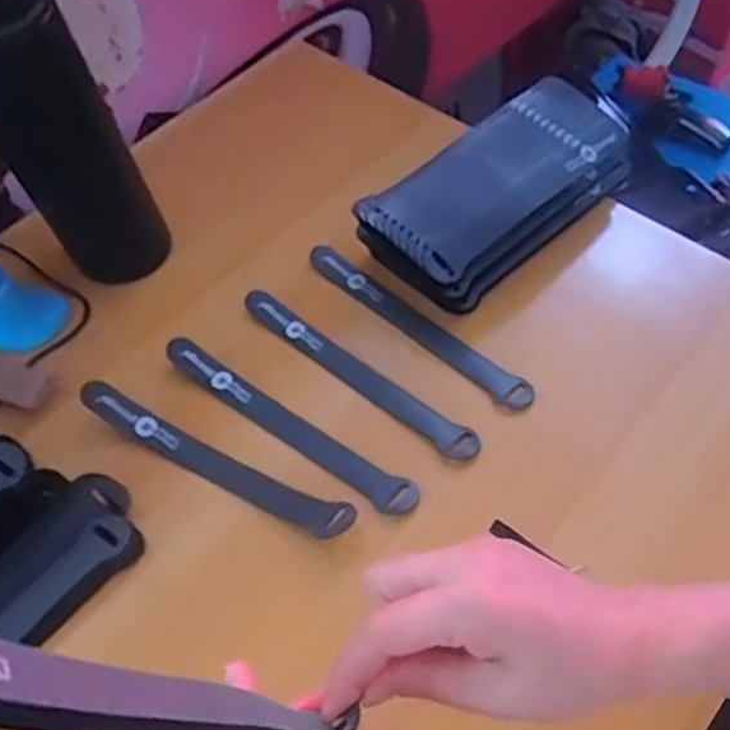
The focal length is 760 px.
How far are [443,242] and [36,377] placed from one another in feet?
0.95

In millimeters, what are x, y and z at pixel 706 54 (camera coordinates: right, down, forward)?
(555, -500, 1222)

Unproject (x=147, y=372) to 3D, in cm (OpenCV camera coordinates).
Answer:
(-14.3, 0.8, 54.9)

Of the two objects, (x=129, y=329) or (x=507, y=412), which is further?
(x=129, y=329)

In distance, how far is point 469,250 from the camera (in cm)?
52.3

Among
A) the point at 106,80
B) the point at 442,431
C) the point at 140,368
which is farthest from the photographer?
the point at 106,80

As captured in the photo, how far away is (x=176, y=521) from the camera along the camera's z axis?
0.49 metres

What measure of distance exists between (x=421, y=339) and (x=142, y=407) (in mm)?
189

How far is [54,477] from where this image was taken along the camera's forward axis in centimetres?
49.0

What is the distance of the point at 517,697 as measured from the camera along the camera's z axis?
0.881 feet

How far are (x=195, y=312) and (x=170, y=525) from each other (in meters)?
0.17

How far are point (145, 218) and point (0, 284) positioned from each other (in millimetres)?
107

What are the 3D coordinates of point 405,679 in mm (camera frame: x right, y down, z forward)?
(15, 119, 279)

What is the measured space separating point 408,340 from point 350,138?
0.24 metres

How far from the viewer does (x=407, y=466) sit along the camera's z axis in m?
0.47

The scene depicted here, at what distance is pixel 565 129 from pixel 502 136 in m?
0.05

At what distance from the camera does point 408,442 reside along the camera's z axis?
1.581 ft

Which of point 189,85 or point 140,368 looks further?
point 189,85

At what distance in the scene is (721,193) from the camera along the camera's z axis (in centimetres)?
70.4

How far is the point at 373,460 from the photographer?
1.576 ft

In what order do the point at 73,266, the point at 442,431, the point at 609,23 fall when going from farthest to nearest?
the point at 609,23 > the point at 73,266 > the point at 442,431

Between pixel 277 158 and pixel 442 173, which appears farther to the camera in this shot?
pixel 277 158

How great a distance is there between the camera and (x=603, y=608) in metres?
0.27
